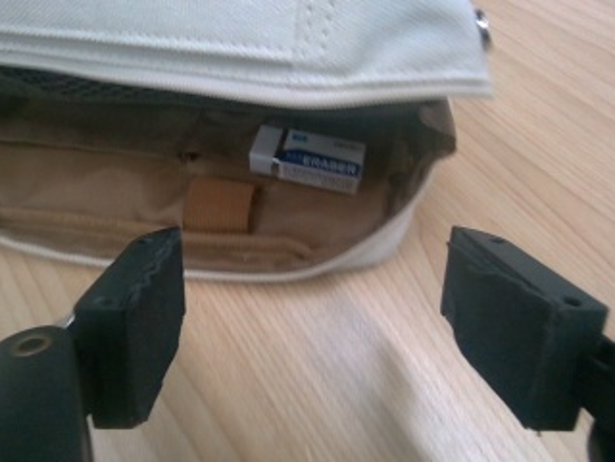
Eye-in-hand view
Prompt: The spot at pixel (223, 287) is it farther from camera than the spot at pixel (175, 77)? Reply YES or NO.
Response: YES

Prompt: The spot at pixel (581, 332) is it farther from camera than the spot at pixel (506, 20)? Reply YES or NO.
Response: NO

Prompt: The spot at pixel (550, 364) is it farther from camera than the spot at pixel (381, 237)? Reply YES or NO.
Response: NO

Prompt: Estimate depth: the spot at pixel (281, 191). Give it in metres. Use a full sentence.
Response: The range from the camera to the spot at pixel (281, 191) is 0.166 m.

